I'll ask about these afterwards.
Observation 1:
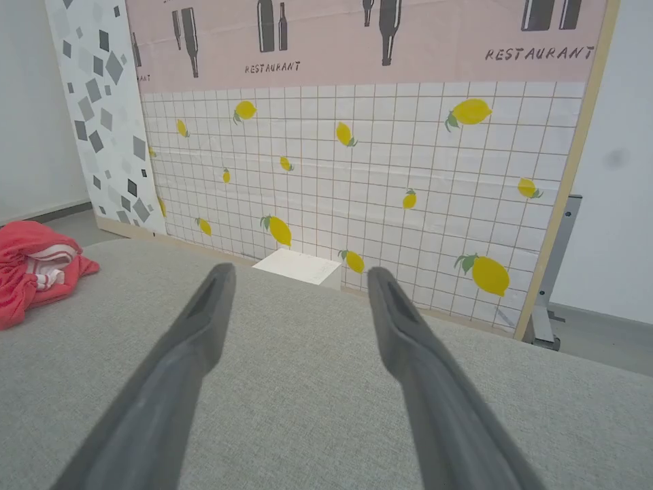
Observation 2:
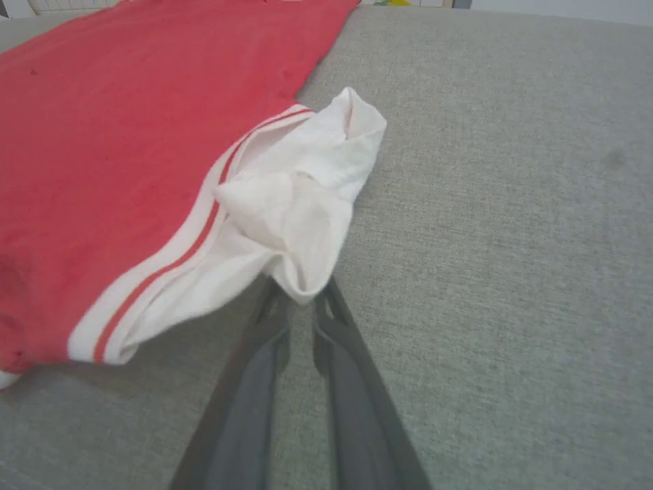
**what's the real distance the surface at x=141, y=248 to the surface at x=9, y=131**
16.2 centimetres.

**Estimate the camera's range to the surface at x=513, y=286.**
12.7 centimetres.

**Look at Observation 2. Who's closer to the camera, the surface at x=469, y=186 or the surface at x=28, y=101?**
The surface at x=469, y=186.

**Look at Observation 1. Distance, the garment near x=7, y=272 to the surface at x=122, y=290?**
13.5 centimetres.

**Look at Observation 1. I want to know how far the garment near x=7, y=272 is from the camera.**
35.7 centimetres.

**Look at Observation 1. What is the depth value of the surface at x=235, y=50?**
90.8 centimetres.

